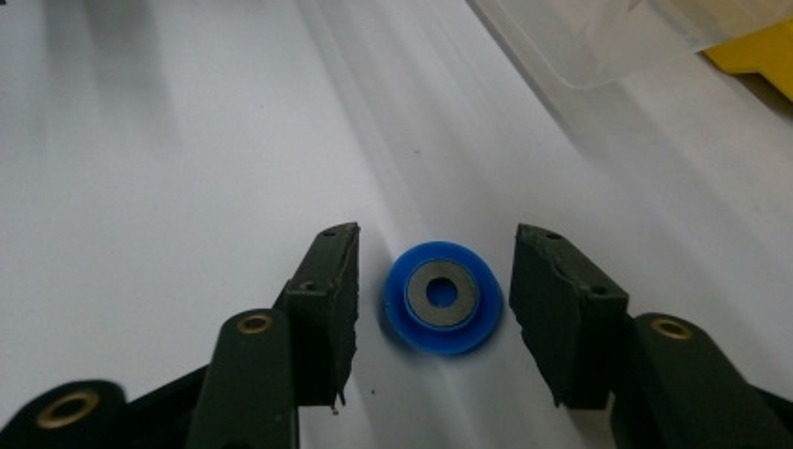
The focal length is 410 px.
1. Tell me the width of the small blue wheel located at (x=442, y=304) in the real world. Use centimeters. Just the number.
2.9
2. What's the z-distance of the small blue wheel located at (x=442, y=304) from the camera in centimeters? Just the number.
10.3
